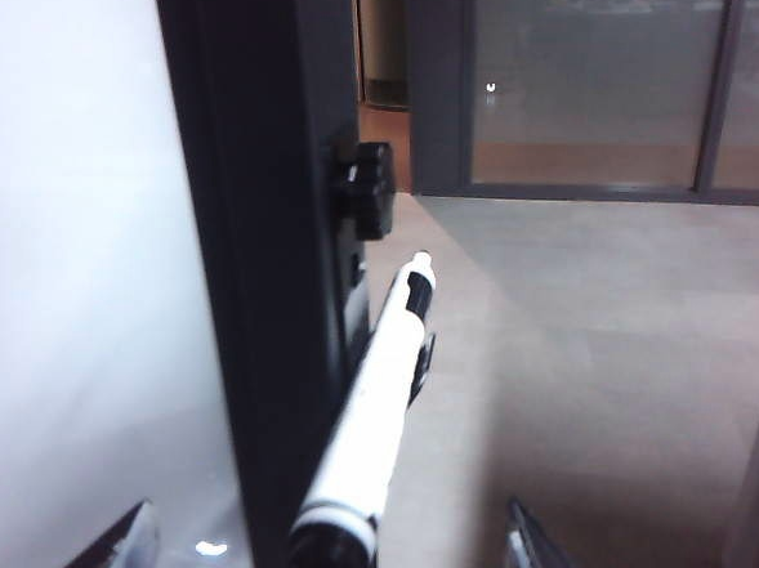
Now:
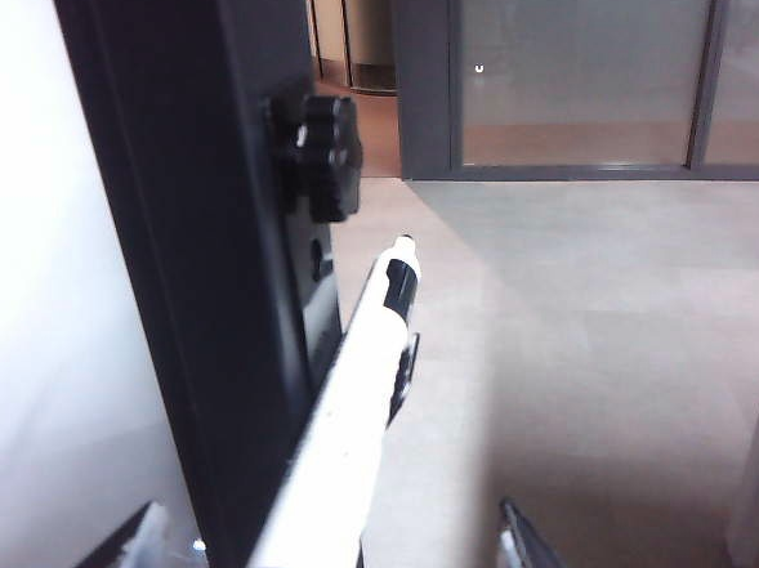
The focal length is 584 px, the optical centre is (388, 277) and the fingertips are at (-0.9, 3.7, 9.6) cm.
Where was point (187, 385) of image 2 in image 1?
[247, 369]
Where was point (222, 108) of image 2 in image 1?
[295, 153]
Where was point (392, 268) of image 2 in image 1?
[412, 279]
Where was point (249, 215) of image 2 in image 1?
[309, 233]
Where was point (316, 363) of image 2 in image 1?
[351, 354]
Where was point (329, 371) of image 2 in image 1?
[360, 361]
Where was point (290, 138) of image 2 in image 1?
[343, 174]
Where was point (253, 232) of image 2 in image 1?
[311, 246]
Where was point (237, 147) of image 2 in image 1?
[308, 182]
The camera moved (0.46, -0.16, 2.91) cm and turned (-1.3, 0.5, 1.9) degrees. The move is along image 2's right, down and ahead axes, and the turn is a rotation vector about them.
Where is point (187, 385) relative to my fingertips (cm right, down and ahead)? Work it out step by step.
In image 1: (247, 369)
Lens distortion: small
Without the rotation = (247, 369) rotated by (1.3, -0.5, -1.9) degrees = (245, 360)
Parallax in x = 245 − 187 = 58 px
Pixels from centre = 245 − 388 = -143 px
Depth = (focal length × move right − pixels from centre × move ahead) ÷ parallax = (584 × 0.46 − (-143) × 2.91) ÷ 58 = (268.64 − (-416.13)) ÷ 58 = 684.77 ÷ 58 = 11.8 cm
Right of the camera = (x − centre x) × depth ÷ focal length = (187 − 388) × 11.8 ÷ 584 = -4.1 cm
Down from the camera = (y − centre y) × depth ÷ focal length = (385 − 277) × 11.8 ÷ 584 = 2.2 cm
Offset = (right, down, depth) − fingertips = (-4.1, 2.2, 11.8) − (-0.9, 3.7, 9.6) = (-3.2, -1.5, 2.2) cm
Is that point where the fingertips would close? no
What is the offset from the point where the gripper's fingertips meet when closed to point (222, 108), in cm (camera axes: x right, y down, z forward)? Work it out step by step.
In image 1: (295, 153)
Lens distortion: small
Without the rotation = (295, 153) rotated by (1.3, -0.5, -1.9) degrees = (285, 142)
Parallax in x = 285 − 222 = 63 px
Pixels from centre = 285 − 388 = -103 px
Depth = (focal length × move right − pixels from centre × move ahead) ÷ parallax = (584 × 0.46 − (-103) × 2.91) ÷ 63 = (268.64 − (-299.73)) ÷ 63 = 568.37 ÷ 63 = 9.0 cm
Right of the camera = (x − centre x) × depth ÷ focal length = (222 − 388) × 9.0 ÷ 584 = -2.6 cm
Down from the camera = (y − centre y) × depth ÷ focal length = (108 − 277) × 9.0 ÷ 584 = -2.6 cm
Offset = (right, down, depth) − fingertips = (-2.6, -2.6, 9.0) − (-0.9, 3.7, 9.6) = (-1.7, -6.3, -0.6) cm
Is that point where the fingertips would close? no
